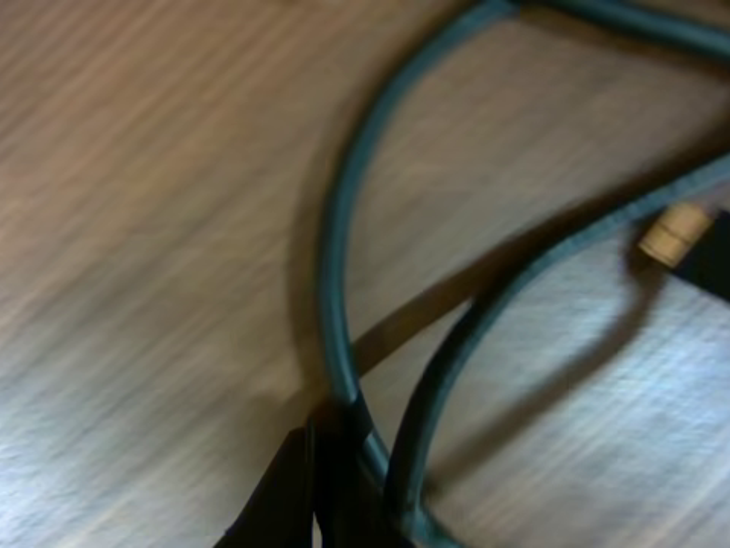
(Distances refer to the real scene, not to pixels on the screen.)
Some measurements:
The estimated distance from point (415, 43) to point (457, 382) is 6.6 cm.
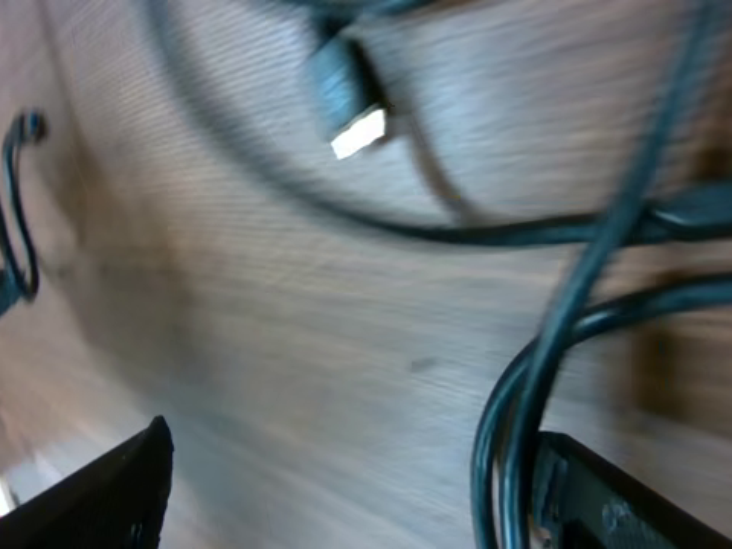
The estimated distance from point (536, 321) to point (371, 391) is 6.0 cm.
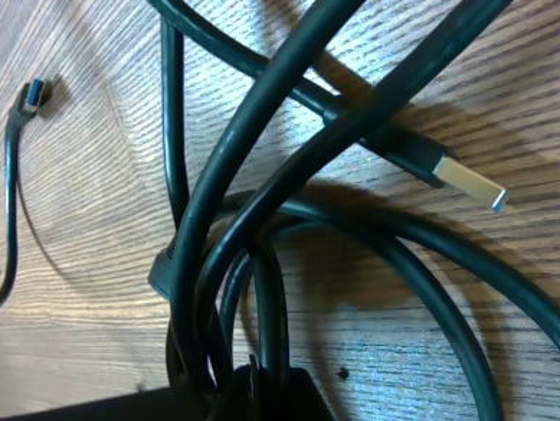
The estimated distance from point (10, 140) to point (179, 173) is 14.7 cm.
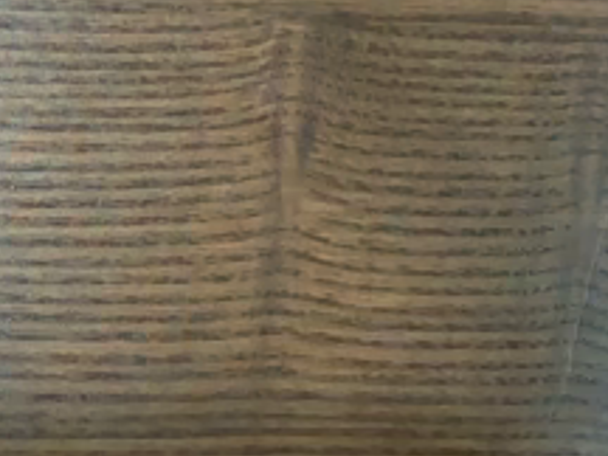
The estimated distance from point (418, 440) to point (46, 446) is 4.4 cm.
